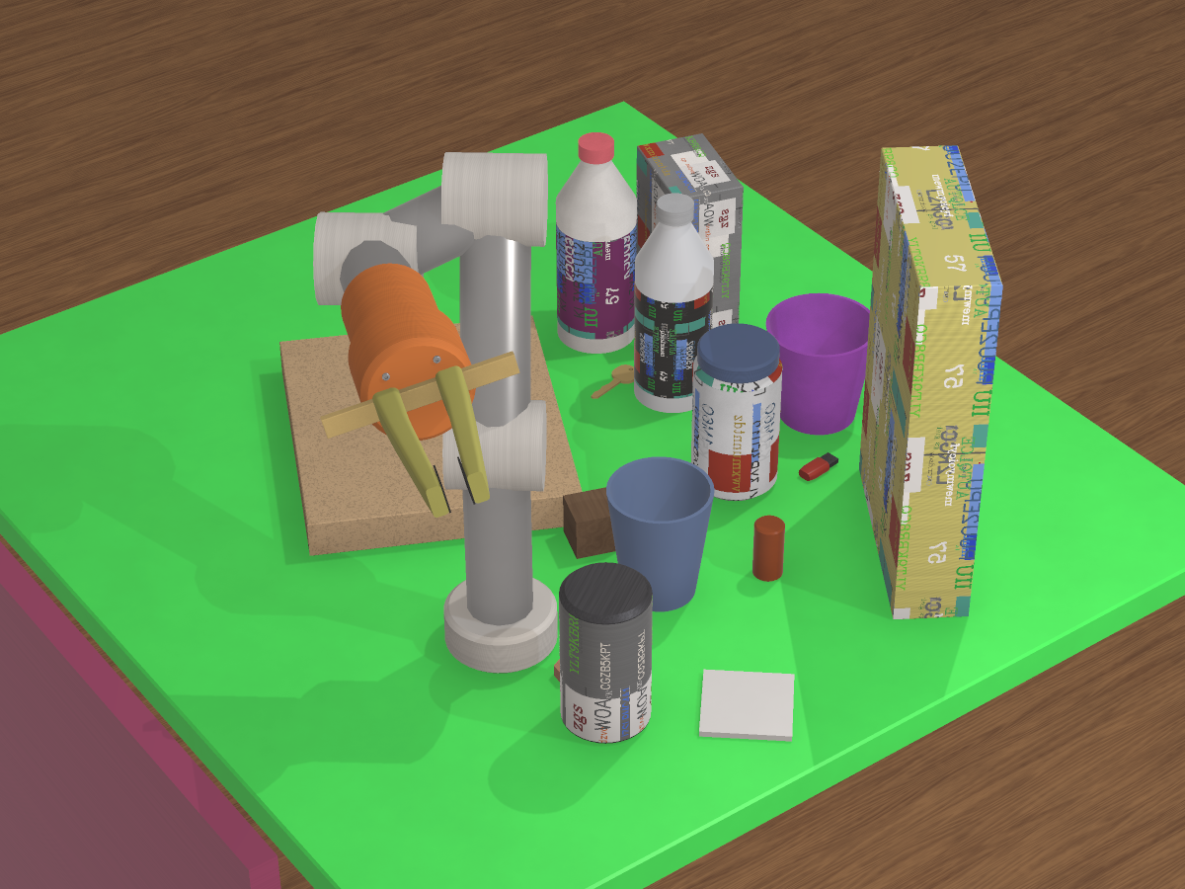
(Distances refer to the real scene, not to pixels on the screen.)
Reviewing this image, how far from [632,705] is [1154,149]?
2.684 metres

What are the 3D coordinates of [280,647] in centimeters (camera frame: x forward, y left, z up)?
(208.3, 23.5, -15.3)

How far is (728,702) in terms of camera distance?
2.026 meters

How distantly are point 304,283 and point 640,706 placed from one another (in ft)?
2.156

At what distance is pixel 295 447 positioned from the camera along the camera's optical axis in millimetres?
2228

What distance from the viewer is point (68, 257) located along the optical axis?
4191 mm

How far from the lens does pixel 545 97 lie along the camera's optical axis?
14.988ft

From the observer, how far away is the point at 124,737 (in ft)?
5.753

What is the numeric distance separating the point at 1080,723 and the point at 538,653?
1.465m

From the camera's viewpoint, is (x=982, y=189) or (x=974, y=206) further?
(x=982, y=189)

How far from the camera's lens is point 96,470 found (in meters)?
2.257

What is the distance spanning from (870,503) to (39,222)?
2.365m

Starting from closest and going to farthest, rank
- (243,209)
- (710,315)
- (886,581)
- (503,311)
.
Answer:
(503,311) → (886,581) → (710,315) → (243,209)

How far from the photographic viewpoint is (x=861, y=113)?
452.4 cm

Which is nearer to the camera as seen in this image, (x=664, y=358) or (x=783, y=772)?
(x=783, y=772)

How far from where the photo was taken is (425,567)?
2157mm

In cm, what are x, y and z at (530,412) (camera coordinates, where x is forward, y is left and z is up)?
(195.6, 4.4, 2.3)
